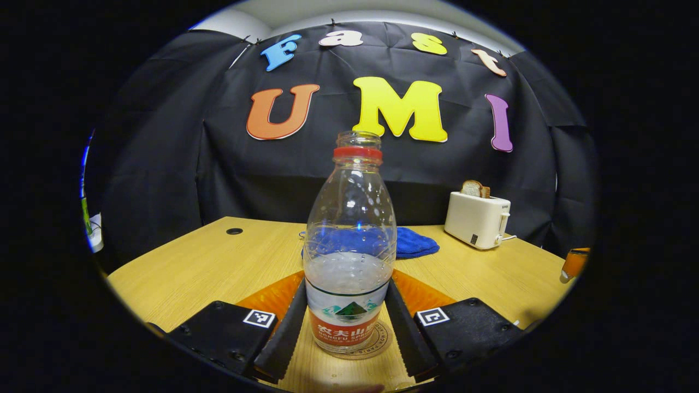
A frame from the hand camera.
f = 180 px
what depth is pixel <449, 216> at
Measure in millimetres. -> 489 millimetres
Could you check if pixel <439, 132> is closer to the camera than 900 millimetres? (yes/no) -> Yes
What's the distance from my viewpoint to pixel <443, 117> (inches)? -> 19.3 inches
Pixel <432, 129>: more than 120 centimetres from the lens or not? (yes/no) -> No
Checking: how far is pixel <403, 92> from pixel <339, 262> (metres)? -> 0.645 metres
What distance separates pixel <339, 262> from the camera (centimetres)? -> 8.9 centimetres
